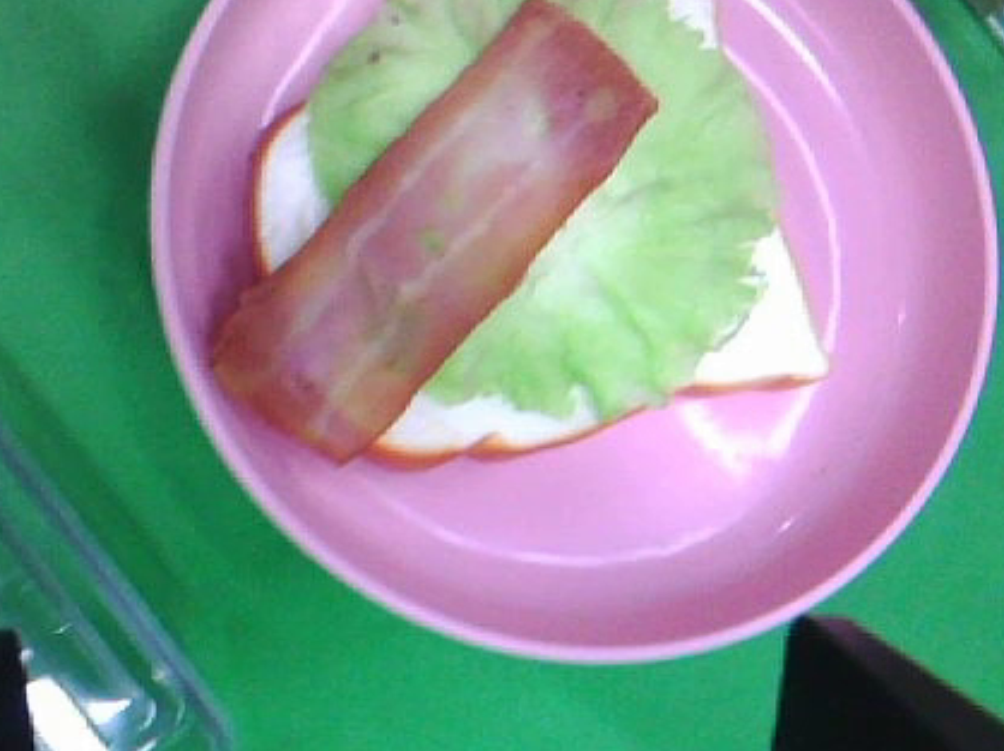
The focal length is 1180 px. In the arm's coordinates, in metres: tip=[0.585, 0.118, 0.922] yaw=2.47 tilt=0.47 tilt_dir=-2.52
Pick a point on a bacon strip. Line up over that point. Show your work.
Bacon strip: at (335, 339)
Going straight down, the gripper lands at: (286, 580)
Offset right in the image ≈ 0.008 m
Offset up in the image ≈ 0.057 m
Image right, in the arm's axes = (cos(yaw), sin(yaw)) = (cos(2.47), sin(2.47)) = (-0.783, 0.622)
Image up, in the arm's axes = (-sin(yaw), cos(yaw)) = (-0.622, -0.783)
Move = offset right × image right + offset up × image up = 0.008 × (-0.783, 0.622) + 0.057 × (-0.622, -0.783) = (-0.042, -0.040) m
New position = tip + move = (0.585, 0.118) + (-0.042, -0.040) = (0.543, 0.078) m
Distance to move = √((-0.042)² + (-0.040)²) = 0.058 m
Lined up before moving (within 0.02 m)? 0.058 ≥ 0.02, so no
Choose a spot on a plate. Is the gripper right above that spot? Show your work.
Plate: at (676, 533)
Going straight down, the gripper lands at: (286, 580)
Offset right in the image ≈ 0.100 m
Offset up in the image ≈ 0.013 m
Image right, in the arm's axes = (cos(yaw), sin(yaw)) = (cos(2.47), sin(2.47)) = (-0.783, 0.622)
Image up, in the arm's axes = (-sin(yaw), cos(yaw)) = (-0.622, -0.783)
Move = offset right × image right + offset up × image up = 0.100 × (-0.783, 0.622) + 0.013 × (-0.622, -0.783) = (-0.086, 0.052) m
New position = tip + move = (0.585, 0.118) + (-0.086, 0.052) = (0.499, 0.170) m
Distance to move = √((-0.086)² + 0.052²) = 0.100 m
Lined up (within 0.02 m)? 0.100 ≥ 0.02, so no
